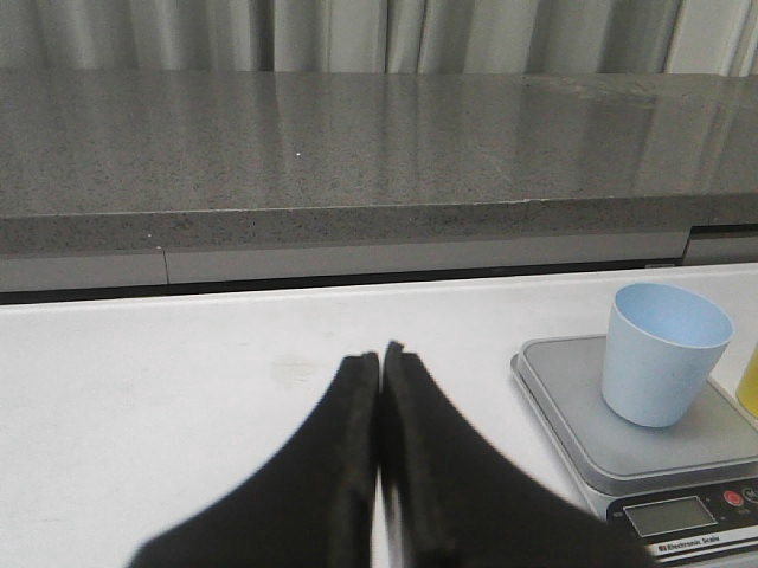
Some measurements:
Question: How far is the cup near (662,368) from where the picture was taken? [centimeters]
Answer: Roughly 38.3cm.

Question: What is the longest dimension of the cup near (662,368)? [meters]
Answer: That's around 0.101m.

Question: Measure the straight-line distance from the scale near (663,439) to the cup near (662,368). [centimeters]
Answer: That's roughly 6.0cm.

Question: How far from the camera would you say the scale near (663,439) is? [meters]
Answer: It's about 0.407m away.

